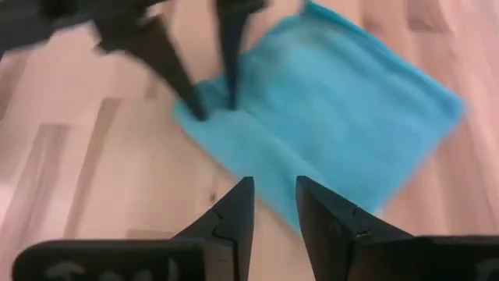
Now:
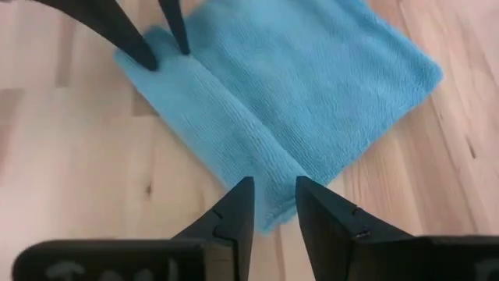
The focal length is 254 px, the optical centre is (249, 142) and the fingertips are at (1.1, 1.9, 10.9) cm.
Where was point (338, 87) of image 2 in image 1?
[374, 123]
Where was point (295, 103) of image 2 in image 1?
[336, 140]
